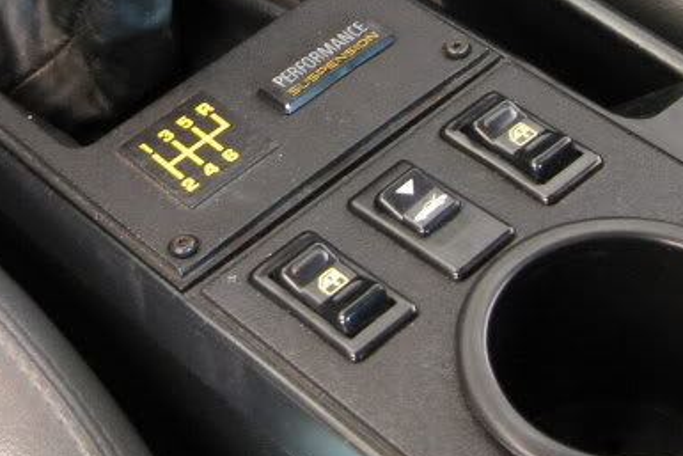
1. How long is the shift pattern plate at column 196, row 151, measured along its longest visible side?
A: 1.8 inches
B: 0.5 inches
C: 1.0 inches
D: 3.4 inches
A
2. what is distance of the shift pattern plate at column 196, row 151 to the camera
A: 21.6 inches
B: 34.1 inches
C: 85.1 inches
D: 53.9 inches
B
